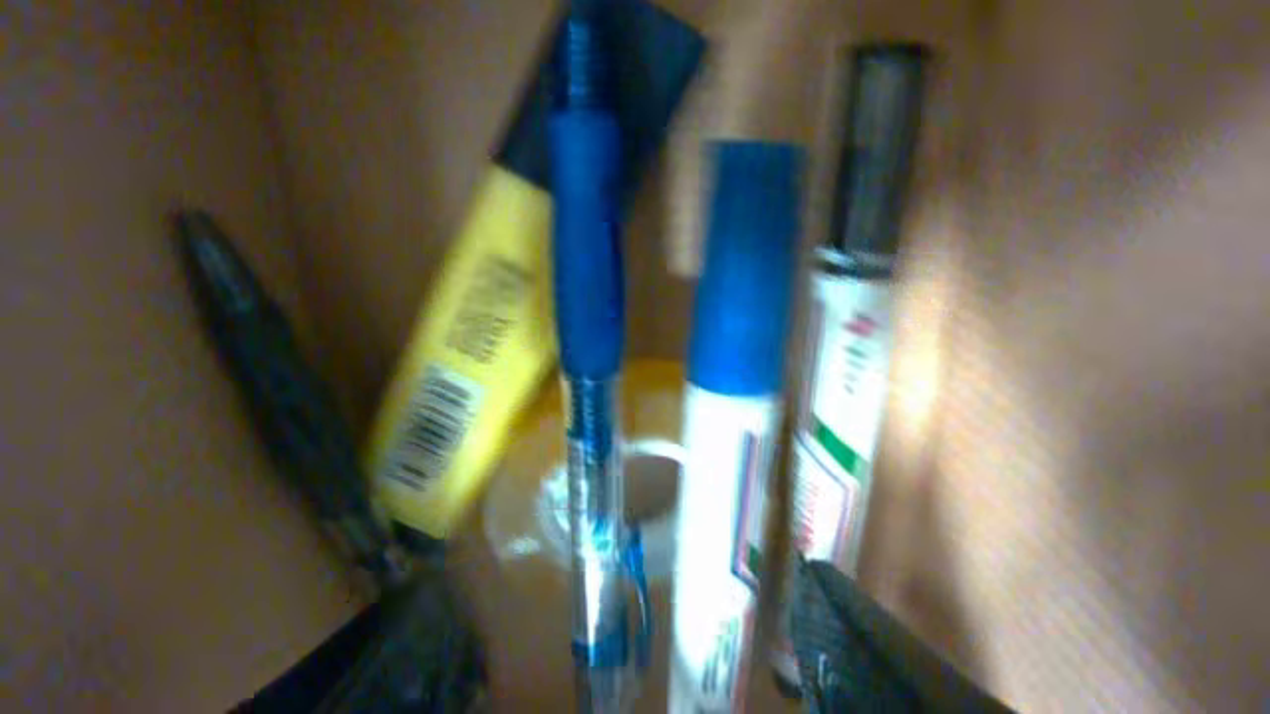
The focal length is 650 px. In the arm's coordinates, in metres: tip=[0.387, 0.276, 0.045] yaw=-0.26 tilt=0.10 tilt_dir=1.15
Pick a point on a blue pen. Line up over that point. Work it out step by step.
Blue pen: pixel (578, 298)
Going straight down, the gripper lands at: (626, 477)
Gap right in the image ≈ -0.007 m
Gap up in the image ≈ 0.039 m
Image right, in the arm's axes = (cos(yaw), sin(yaw)) = (cos(-0.26), sin(-0.26)) = (0.966, -0.257)
Image up, in the arm's axes = (-sin(yaw), cos(yaw)) = (0.257, 0.966)
Move = gap right * image right + gap up * image up = -0.007 * (0.966, -0.257) + 0.039 * (0.257, 0.966) = (0.003, 0.039) m
Goal = tip + move = (0.387, 0.276) + (0.003, 0.039) = (0.390, 0.315) m
Distance to move = sqrt(0.003^2 + 0.039^2) = 0.039 m
Lined up already (within 0.02 m)? 0.039 >= 0.02, so no
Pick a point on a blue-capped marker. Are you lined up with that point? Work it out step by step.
Blue-capped marker: pixel (739, 397)
Going straight down, the gripper lands at: (626, 477)
Gap right in the image ≈ 0.019 m
Gap up in the image ≈ 0.023 m
Image right, in the arm's axes = (cos(yaw), sin(yaw)) = (cos(-0.26), sin(-0.26)) = (0.966, -0.257)
Image up, in the arm's axes = (-sin(yaw), cos(yaw)) = (0.257, 0.966)
Move = gap right * image right + gap up * image up = 0.019 * (0.966, -0.257) + 0.023 * (0.257, 0.966) = (0.024, 0.017) m
Goal = tip + move = (0.387, 0.276) + (0.024, 0.017) = (0.411, 0.293) m
Distance to move = sqrt(0.024^2 + 0.017^2) = 0.029 m
Lined up (within 0.02 m)? 0.029 >= 0.02, so no
